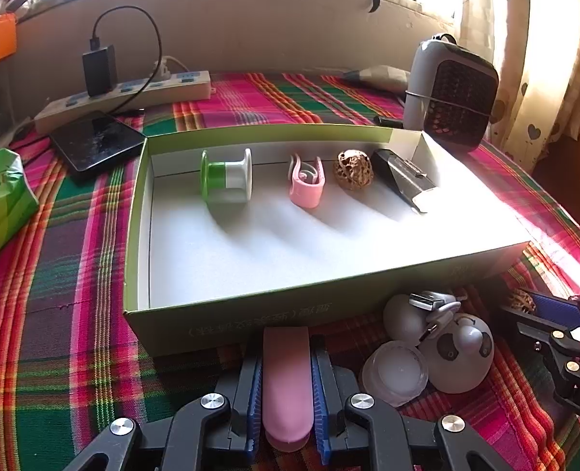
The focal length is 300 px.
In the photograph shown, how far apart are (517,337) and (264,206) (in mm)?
176

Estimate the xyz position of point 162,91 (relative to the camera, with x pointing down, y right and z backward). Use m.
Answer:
(-0.189, -0.161, -0.326)

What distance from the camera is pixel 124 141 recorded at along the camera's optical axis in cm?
23.7

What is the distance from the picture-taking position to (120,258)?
152mm

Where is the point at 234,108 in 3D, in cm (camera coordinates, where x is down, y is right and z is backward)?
(-15.4, -6.6, -33.2)

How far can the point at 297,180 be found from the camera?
19.1 cm

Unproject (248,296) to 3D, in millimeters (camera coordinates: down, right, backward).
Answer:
(21, -14, -102)

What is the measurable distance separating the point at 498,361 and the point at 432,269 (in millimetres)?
76

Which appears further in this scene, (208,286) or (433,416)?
(208,286)

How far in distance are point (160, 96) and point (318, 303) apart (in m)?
0.34

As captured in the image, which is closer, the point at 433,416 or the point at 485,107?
the point at 433,416

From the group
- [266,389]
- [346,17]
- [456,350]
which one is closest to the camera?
[266,389]

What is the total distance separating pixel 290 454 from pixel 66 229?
195mm

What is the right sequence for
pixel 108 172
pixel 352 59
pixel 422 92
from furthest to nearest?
pixel 352 59 → pixel 422 92 → pixel 108 172

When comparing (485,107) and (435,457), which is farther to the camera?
(485,107)

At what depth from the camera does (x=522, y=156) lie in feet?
2.35

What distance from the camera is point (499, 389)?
0.12 meters

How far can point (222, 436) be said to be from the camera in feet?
0.21

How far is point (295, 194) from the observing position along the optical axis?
0.20 m

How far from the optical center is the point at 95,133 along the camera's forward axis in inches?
9.89

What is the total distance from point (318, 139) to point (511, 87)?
18.03 inches

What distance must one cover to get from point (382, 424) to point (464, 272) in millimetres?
116

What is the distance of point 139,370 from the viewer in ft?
0.36
